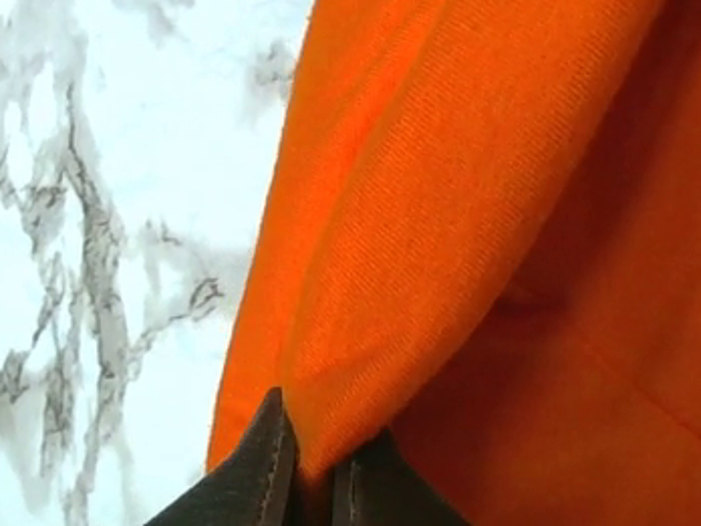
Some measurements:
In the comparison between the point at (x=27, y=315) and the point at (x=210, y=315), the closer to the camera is the point at (x=210, y=315).
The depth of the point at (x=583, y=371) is 14.1 cm.
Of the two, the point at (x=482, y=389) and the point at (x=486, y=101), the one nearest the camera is the point at (x=486, y=101).
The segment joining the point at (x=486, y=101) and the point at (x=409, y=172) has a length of 1.4 cm.
